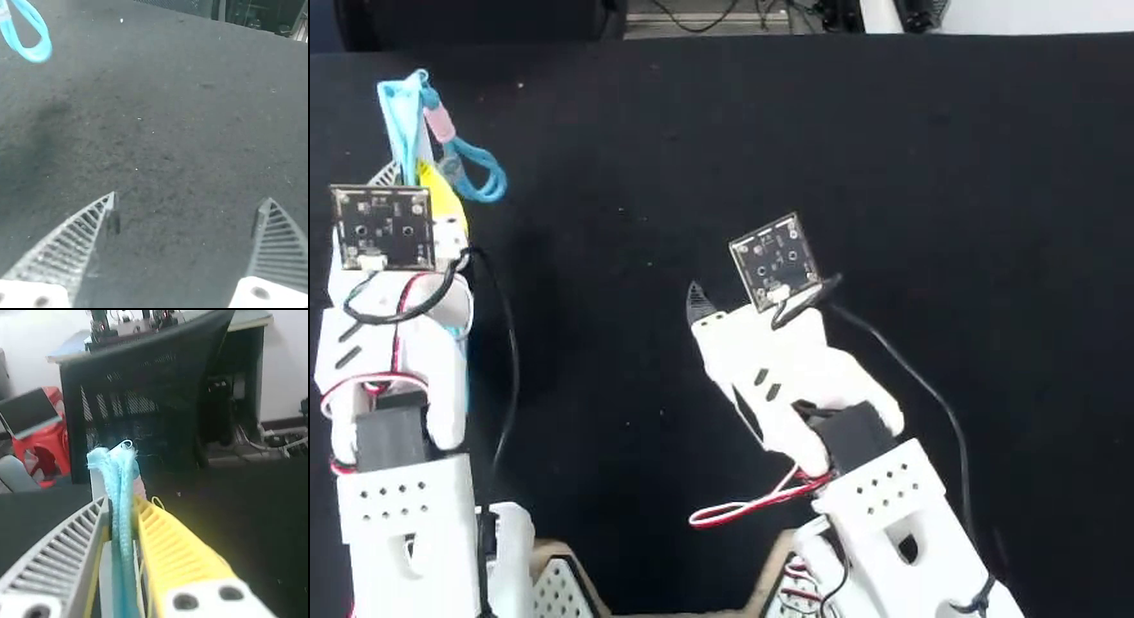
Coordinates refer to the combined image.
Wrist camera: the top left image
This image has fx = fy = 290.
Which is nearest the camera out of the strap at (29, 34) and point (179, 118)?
That's point (179, 118).
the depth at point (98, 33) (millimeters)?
It's 355 mm away.
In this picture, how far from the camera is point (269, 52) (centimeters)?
Roughly 34.4 cm.
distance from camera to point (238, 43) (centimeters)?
Somewhere near 35.1 cm.
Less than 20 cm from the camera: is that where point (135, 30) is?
No
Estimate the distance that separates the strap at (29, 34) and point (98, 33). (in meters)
The distance is about 0.090 m.
